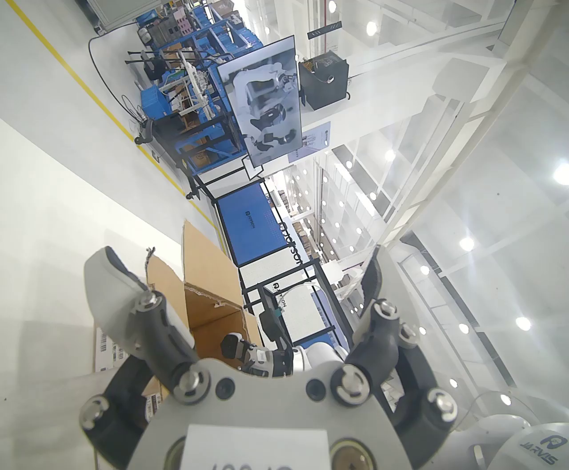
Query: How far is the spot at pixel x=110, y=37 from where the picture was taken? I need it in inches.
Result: 97.4 in.
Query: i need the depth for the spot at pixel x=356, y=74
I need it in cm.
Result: 365.2 cm.
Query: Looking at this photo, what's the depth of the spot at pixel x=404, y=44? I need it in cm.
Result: 372.5 cm.
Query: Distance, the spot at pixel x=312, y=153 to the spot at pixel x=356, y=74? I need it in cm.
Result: 151.6 cm.
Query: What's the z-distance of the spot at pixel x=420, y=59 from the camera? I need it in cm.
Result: 350.4 cm.
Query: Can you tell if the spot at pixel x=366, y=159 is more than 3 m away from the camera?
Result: Yes.
